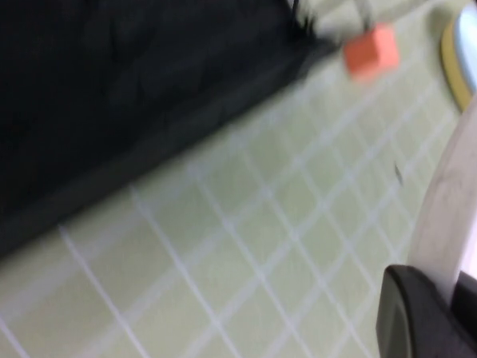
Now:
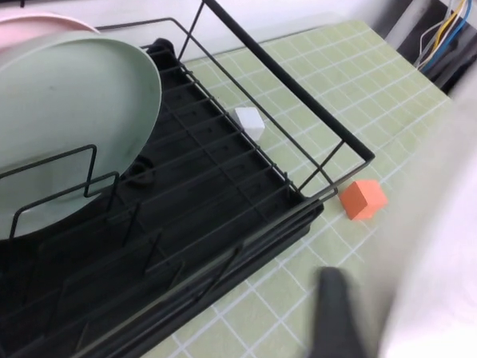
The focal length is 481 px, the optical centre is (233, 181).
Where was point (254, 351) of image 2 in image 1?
[229, 220]
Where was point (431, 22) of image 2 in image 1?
out of view
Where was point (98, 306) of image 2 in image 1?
[20, 124]
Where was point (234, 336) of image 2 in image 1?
[206, 198]
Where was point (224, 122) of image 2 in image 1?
out of view
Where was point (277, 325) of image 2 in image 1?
[257, 192]
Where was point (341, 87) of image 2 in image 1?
out of view
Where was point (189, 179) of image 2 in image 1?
out of view
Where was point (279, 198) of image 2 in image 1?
[278, 29]
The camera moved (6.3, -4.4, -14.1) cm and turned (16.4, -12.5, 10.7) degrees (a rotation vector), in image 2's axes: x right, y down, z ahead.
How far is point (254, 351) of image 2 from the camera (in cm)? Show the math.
Same point in image 1: (229, 220)
Lens distortion: small
With the camera's turn undone = (229, 220) rotated by (-16.4, 12.5, -10.7) degrees = (361, 358)
Shift in x = 361 - 254 = 107 px
Pixels from centre = 361 - 233 = 128 px
Depth = (focal length · move right - pixels from centre · move ahead) / shift = (481 · 6.3 - 128 · (-14.1)) / 107 = (3030.3 - (-1804.8)) / 107 = 4835.1 / 107 = 45.2 cm
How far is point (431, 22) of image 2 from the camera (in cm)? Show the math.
Same point in image 1: out of view, so can't triangulate
Depth ≈ 116.3 cm
